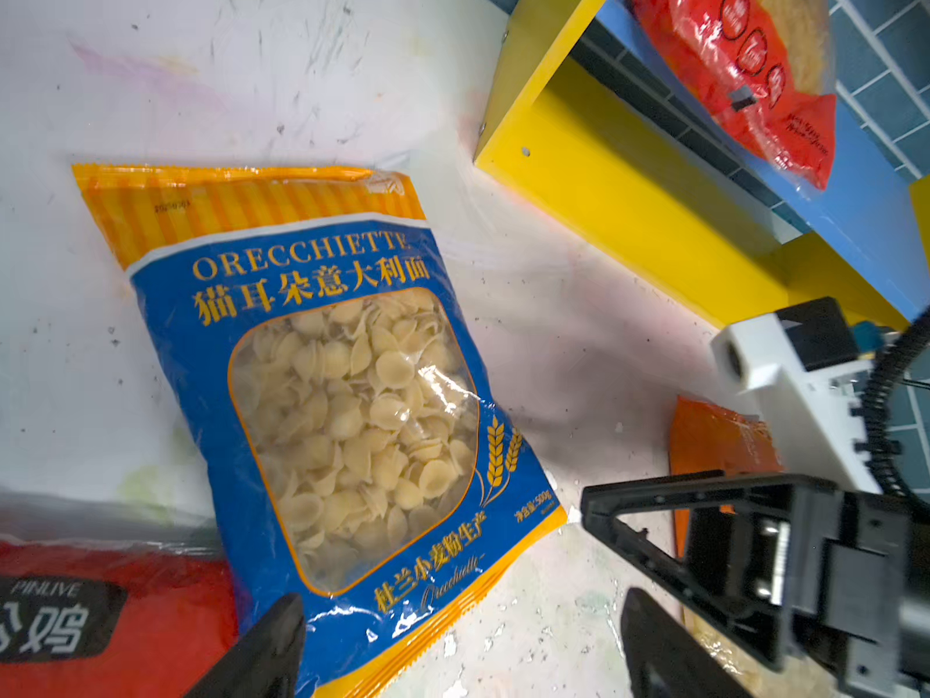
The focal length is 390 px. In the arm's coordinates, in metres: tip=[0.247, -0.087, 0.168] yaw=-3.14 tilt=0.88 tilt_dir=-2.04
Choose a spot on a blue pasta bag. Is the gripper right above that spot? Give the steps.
Blue pasta bag: at (383, 495)
Where the gripper would land: (350, 562)
Gap right in the image ≈ 0.016 m
Gap up in the image ≈ 0.028 m
Image right, in the arm's axes = (cos(yaw), sin(yaw)) = (cos(-3.14), sin(-3.14)) = (-1.000, -0.002)
Image up, in the arm's axes = (-sin(yaw), cos(yaw)) = (0.002, -1.000)
Move = gap right × image right + gap up × image up = 0.016 × (-1.000, -0.002) + 0.028 × (0.002, -1.000) = (-0.016, -0.028) m
New position = tip + move = (0.247, -0.087) + (-0.016, -0.028) = (0.231, -0.115) m
Distance to move = √((-0.016)² + (-0.028)²) = 0.032 m
Lined up (within 0.02 m)? 0.032 ≥ 0.02, so no
